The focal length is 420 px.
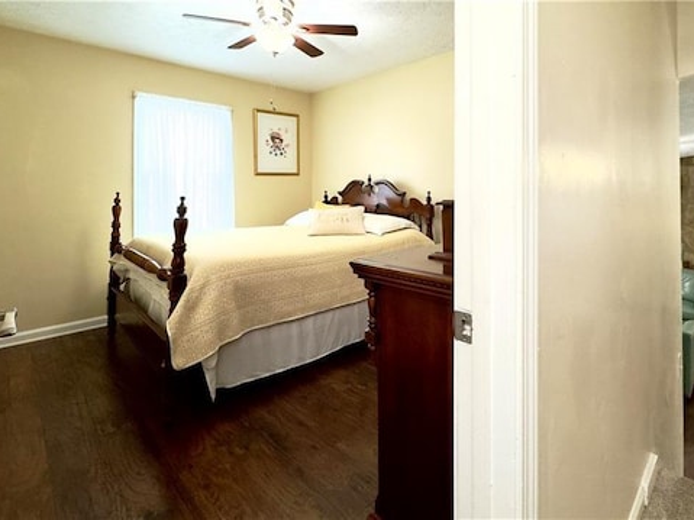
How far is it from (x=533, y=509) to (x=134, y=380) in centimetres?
263

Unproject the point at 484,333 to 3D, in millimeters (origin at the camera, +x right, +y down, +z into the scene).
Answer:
(269, 144, 797)

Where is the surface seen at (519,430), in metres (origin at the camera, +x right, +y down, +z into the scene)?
(0.32, 0.32, 0.76)

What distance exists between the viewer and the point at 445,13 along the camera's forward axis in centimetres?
297

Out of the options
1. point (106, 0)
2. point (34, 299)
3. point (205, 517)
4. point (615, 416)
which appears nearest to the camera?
point (615, 416)

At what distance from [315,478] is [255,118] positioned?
3996 millimetres

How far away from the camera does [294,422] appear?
2218 mm

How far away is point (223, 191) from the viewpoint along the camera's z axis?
455 centimetres

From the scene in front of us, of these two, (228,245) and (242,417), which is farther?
(228,245)

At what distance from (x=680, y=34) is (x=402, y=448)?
230cm

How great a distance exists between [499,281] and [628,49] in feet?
3.50

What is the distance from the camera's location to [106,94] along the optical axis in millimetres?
3807

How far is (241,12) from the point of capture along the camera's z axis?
296 cm

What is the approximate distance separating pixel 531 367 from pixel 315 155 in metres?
4.89

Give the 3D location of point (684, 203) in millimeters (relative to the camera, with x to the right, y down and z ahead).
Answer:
(4755, -794, 5633)

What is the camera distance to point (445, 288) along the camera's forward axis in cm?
107

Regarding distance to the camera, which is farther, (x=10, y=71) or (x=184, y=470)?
(x=10, y=71)

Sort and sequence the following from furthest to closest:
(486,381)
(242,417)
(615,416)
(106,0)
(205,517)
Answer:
1. (106,0)
2. (242,417)
3. (205,517)
4. (615,416)
5. (486,381)

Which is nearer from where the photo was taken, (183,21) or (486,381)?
(486,381)

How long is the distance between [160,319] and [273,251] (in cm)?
80

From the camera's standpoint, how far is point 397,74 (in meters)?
4.27

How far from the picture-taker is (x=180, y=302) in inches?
89.0

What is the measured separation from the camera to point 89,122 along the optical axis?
3.74m
